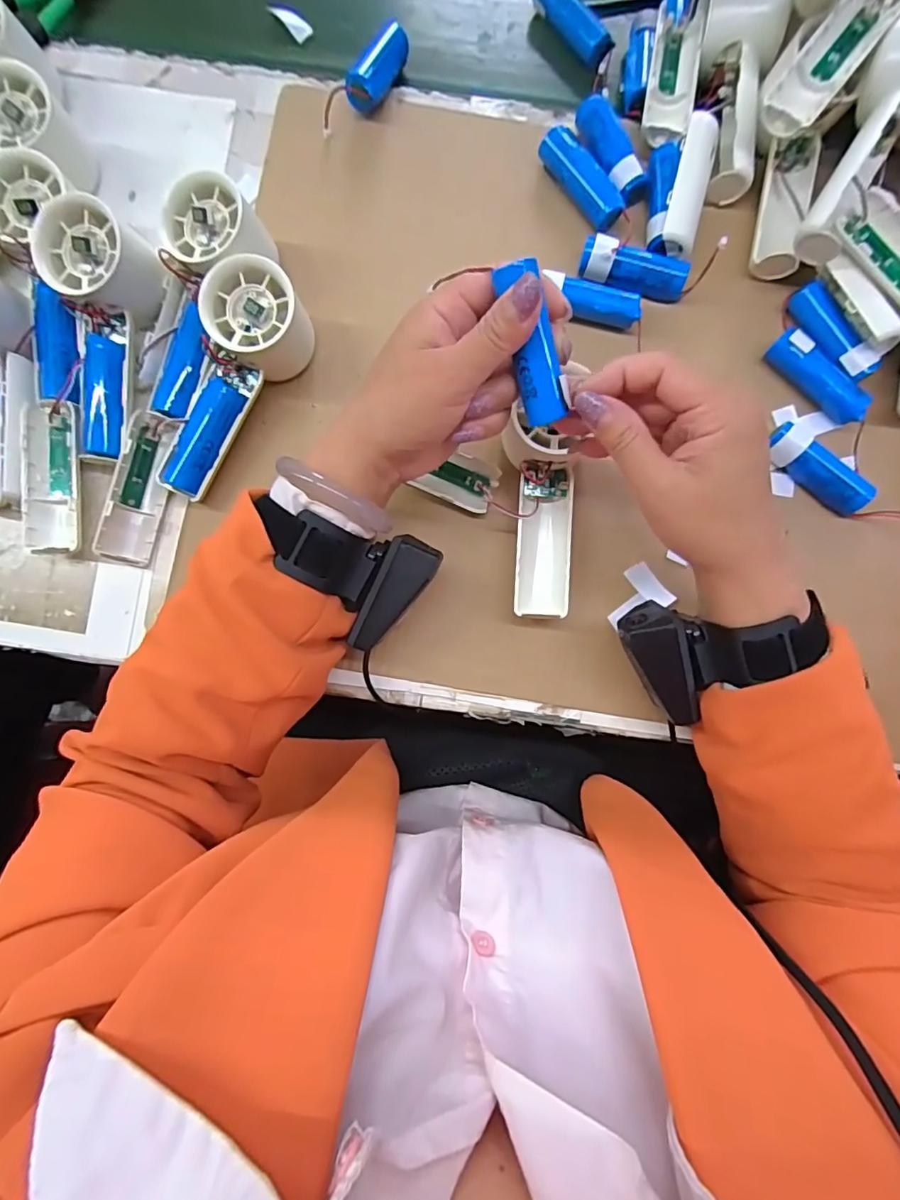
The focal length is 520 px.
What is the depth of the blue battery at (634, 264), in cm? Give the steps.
Endpoints: (582, 252), (684, 286)
Physical size: about 7.4 cm
Size in the image = sqrt((684 - 582)^2 + (286 - 252)^2) = 108 px
Distance = focal length * physical size / size in the image = 520 * 7.4 / 108 = 35.6 cm
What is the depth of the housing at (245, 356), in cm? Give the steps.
Endpoints: (251, 255), (199, 501)
Physical size: about 16.2 cm
Size in the image = sqrt((251 - 199)^2 + (501 - 255)^2) = 251 px
Distance = focal length * physical size / size in the image = 520 * 16.2 / 251 = 33.6 cm
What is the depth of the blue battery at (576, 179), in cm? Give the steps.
Endpoints: (545, 134), (616, 221)
Physical size: about 8.0 cm
Size in the image = sqrt((616 - 545)^2 + (221 - 134)^2) = 112 px
Distance = focal length * physical size / size in the image = 520 * 8.0 / 112 = 37.1 cm
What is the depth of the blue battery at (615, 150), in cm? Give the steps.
Endpoints: (584, 100), (641, 199)
Physical size: about 8.0 cm
Size in the image = sqrt((641 - 584)^2 + (199 - 100)^2) = 114 px
Distance = focal length * physical size / size in the image = 520 * 8.0 / 114 = 36.5 cm
